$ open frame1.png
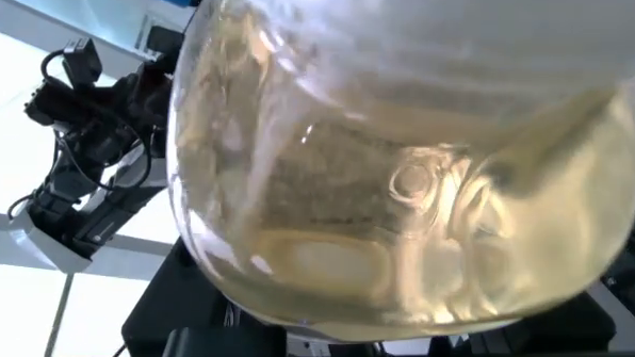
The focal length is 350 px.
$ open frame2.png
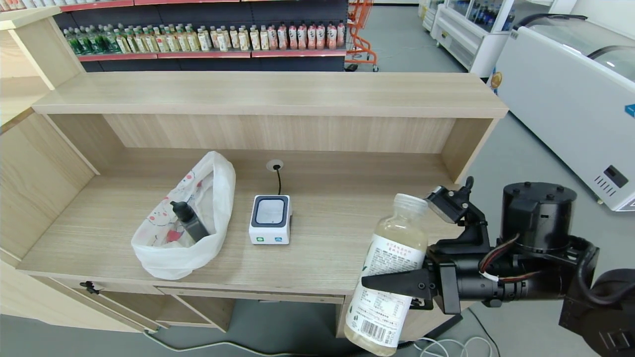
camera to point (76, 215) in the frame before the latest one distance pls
The depth is 19.5 inches.
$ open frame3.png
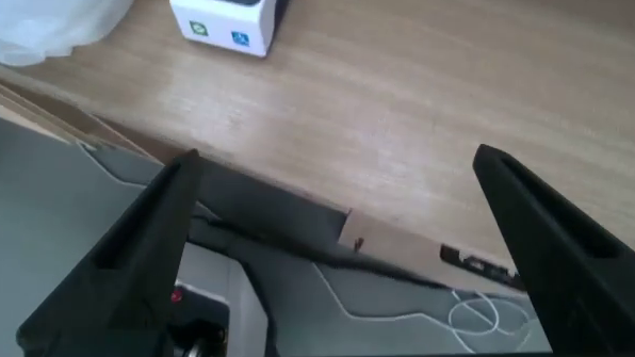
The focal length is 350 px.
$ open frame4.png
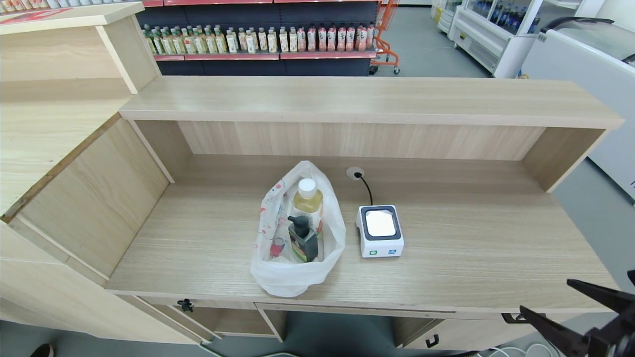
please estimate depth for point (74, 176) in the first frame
Estimated at 17.6 inches.
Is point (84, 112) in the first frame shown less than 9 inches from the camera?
no
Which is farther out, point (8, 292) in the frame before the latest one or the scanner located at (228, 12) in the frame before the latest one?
Looks like point (8, 292) in the frame before the latest one.
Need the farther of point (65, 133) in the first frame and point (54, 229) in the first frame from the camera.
The farther one is point (54, 229) in the first frame.
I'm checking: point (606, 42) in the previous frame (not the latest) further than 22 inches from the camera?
no
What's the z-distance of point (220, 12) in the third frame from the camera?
Its depth is about 12.4 inches.
